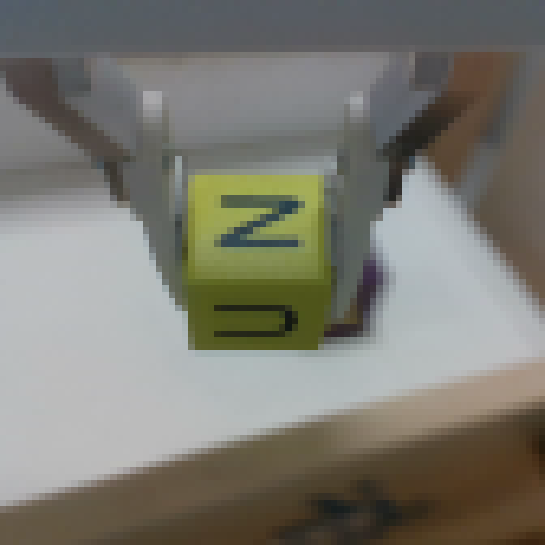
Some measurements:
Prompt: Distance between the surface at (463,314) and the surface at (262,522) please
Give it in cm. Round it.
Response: Approximately 17 centimeters.

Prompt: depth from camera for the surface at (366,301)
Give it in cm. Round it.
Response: 30 centimeters, roughly.

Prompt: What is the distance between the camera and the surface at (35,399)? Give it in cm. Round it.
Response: Approximately 27 centimeters.

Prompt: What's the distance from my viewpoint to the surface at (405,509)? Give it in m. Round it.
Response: Looks like 0.25 meters.

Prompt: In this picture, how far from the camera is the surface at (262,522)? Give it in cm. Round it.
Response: About 21 centimeters.

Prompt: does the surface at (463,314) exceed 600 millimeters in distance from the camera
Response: no

